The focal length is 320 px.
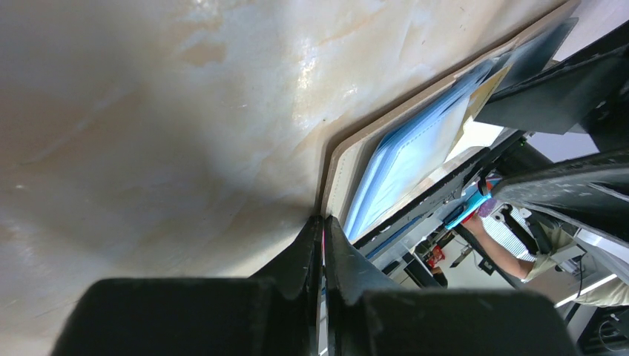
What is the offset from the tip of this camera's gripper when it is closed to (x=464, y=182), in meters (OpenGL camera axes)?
(0.206, 0.013, -0.305)

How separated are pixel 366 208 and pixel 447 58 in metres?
0.070

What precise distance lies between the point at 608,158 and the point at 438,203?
1.049 feet

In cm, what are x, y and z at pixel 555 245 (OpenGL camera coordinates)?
(71.1, -20.2, -95.5)

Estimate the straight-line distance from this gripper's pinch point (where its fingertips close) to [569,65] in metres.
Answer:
0.145

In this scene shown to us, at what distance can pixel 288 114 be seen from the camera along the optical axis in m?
0.075

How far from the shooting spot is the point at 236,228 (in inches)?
3.99

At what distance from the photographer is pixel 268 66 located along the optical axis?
0.196 ft

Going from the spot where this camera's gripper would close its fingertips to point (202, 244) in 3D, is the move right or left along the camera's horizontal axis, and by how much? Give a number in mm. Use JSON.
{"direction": "left", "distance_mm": 35}

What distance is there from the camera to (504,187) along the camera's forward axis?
0.146 m

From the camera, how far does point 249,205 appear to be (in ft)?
0.315

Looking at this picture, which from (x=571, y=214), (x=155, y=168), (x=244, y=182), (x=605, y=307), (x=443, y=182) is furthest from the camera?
(x=605, y=307)

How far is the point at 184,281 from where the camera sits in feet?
0.108

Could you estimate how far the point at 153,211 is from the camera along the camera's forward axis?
0.069 m

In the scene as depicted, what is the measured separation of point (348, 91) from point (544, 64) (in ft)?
0.559

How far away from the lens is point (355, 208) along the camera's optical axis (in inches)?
5.66

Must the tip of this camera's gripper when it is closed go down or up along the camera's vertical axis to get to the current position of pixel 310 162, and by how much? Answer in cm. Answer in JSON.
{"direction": "up", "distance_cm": 2.4}

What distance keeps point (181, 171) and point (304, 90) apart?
0.032 m

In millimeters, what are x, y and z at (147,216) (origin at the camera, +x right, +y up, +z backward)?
(-37, -8, -69)

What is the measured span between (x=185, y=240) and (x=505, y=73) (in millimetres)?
157

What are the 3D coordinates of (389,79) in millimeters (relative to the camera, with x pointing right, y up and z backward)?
(21, 29, -95)

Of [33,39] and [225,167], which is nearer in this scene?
[33,39]

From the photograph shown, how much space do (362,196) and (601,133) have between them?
15.5 centimetres

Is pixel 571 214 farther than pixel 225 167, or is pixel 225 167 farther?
pixel 571 214

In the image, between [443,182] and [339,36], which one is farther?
[443,182]

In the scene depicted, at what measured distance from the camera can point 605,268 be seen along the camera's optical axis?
0.864 metres

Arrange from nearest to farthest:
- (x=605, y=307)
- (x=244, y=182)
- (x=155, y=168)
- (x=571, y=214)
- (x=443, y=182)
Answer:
(x=155, y=168)
(x=244, y=182)
(x=571, y=214)
(x=443, y=182)
(x=605, y=307)
